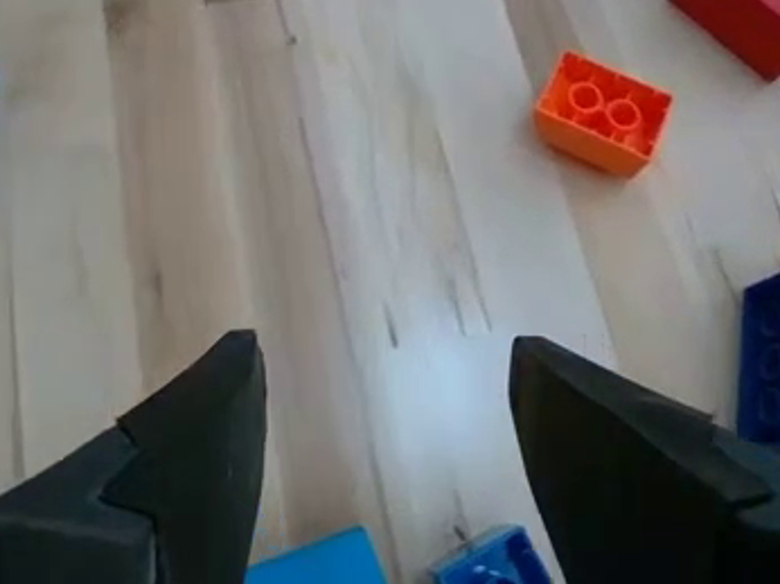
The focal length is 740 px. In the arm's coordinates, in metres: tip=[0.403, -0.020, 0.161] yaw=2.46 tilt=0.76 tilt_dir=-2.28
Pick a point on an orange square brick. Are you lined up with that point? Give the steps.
Orange square brick: at (603, 113)
Going straight down, the gripper lands at: (345, 467)
Offset right in the picture ≈ 0.102 m
Offset up in the picture ≈ 0.130 m
Picture right, in the arm's axes = (cos(yaw), sin(yaw)) = (cos(2.46), sin(2.46)) = (-0.777, 0.630)
Picture up, in the arm's axes = (-sin(yaw), cos(yaw)) = (-0.630, -0.777)
Move = offset right · picture right + offset up · picture up = 0.102 · (-0.777, 0.630) + 0.130 · (-0.630, -0.777) = (-0.161, -0.037) m
New position = tip + move = (0.403, -0.020) + (-0.161, -0.037) = (0.242, -0.057) m
Distance to move = √((-0.161)² + (-0.037)²) = 0.165 m
Lined up (within 0.02 m)? 0.165 ≥ 0.02, so no
